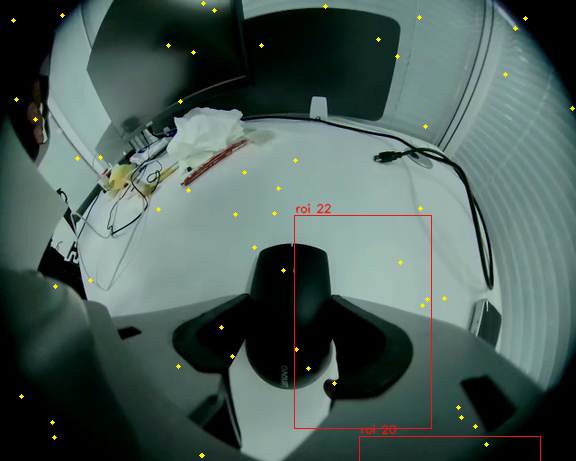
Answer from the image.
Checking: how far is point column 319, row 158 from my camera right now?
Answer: Approximately 198 mm
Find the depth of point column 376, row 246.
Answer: Approximately 130 mm
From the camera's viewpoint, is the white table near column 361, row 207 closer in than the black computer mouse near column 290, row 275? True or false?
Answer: False
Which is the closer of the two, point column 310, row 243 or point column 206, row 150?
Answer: Point column 310, row 243
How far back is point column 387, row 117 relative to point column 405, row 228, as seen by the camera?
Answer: Approximately 99 mm
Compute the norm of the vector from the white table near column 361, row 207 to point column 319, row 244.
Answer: Approximately 71 mm
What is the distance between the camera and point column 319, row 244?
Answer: Approximately 137 mm
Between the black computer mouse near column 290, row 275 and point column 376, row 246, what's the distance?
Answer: Approximately 103 mm
